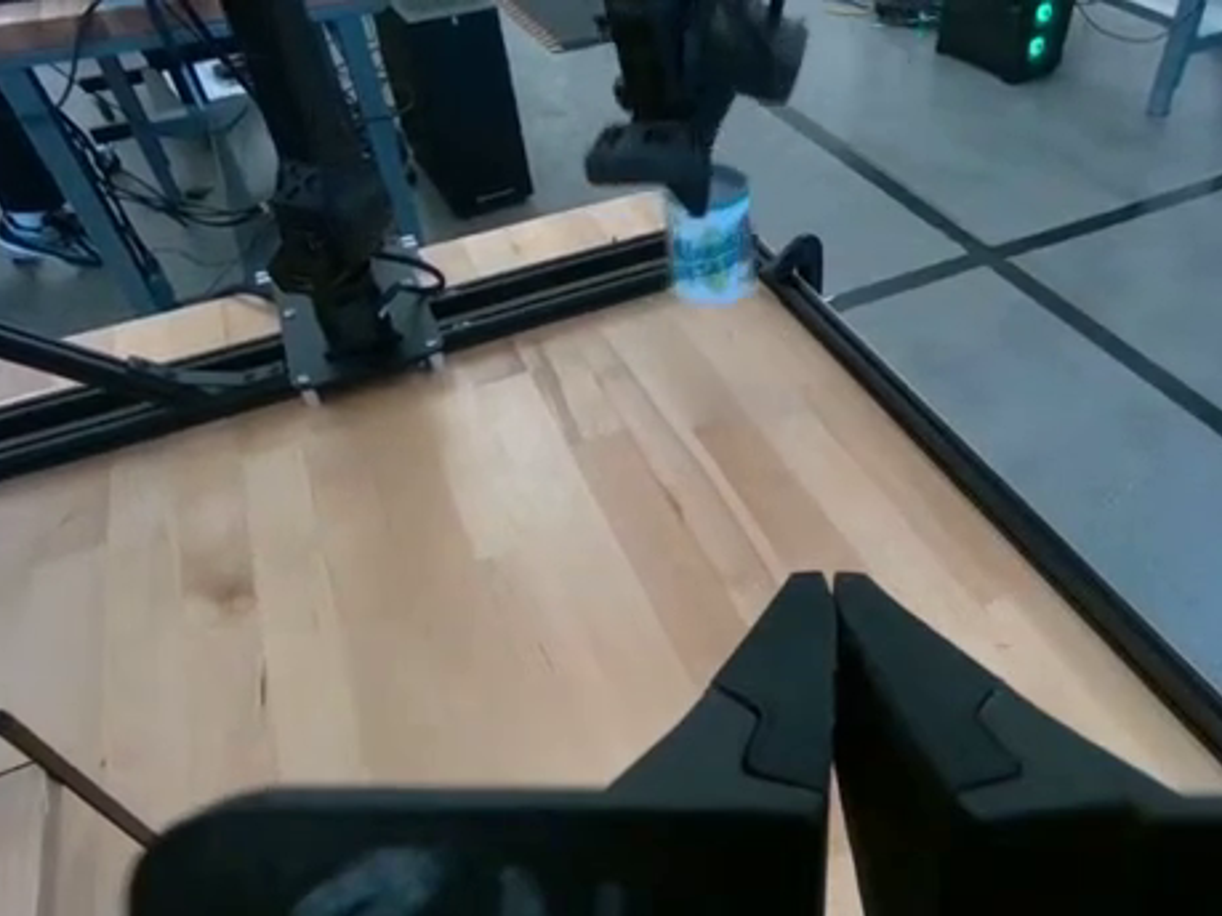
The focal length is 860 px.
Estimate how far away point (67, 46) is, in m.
1.482
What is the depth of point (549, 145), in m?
2.966
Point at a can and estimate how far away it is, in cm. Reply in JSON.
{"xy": [712, 240], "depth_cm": 62.2}
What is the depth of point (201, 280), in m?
2.124
